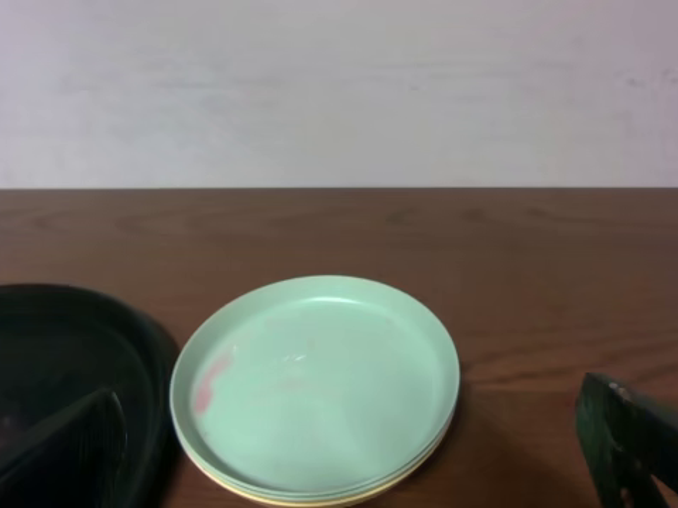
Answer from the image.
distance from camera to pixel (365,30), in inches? ~20.6 in
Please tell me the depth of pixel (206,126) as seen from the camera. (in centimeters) ~59.4 cm
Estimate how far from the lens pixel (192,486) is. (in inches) ~10.4 in
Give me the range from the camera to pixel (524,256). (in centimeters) ~46.4 cm
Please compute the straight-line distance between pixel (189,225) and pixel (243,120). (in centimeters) ~15.3 cm
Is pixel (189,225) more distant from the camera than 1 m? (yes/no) No
